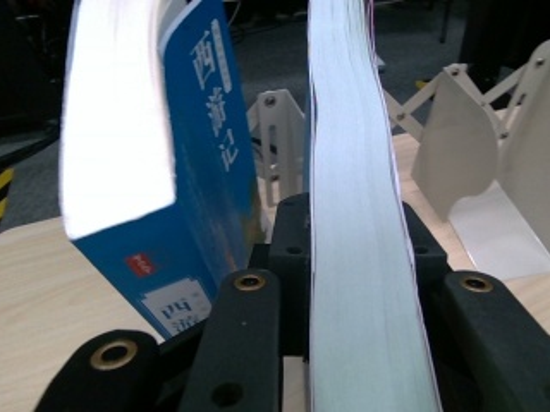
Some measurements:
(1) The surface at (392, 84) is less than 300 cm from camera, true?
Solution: yes
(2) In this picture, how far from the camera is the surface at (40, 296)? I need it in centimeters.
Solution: around 36.4 cm
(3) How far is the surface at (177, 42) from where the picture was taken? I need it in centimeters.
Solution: around 17.9 cm
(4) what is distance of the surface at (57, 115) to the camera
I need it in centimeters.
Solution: around 149.1 cm
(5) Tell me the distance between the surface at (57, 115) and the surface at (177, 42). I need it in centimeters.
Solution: around 154.9 cm
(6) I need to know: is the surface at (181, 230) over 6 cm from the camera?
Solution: yes
